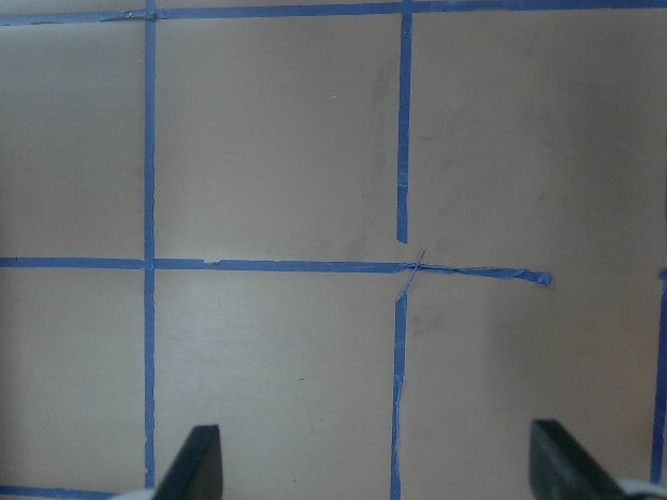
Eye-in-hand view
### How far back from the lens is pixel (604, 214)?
446 mm.

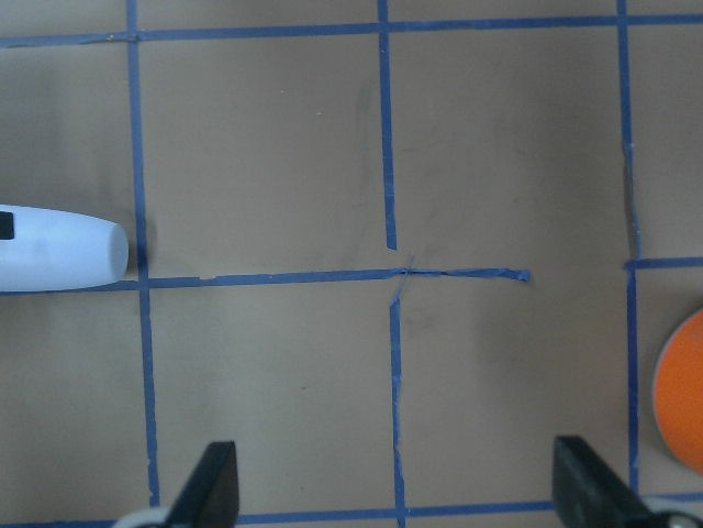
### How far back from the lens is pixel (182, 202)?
494 mm.

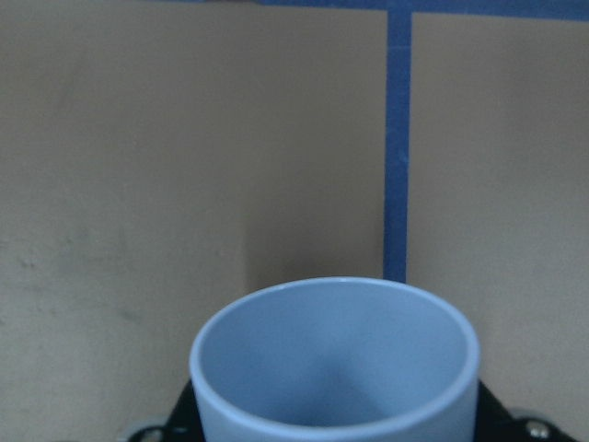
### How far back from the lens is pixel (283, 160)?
168 mm.

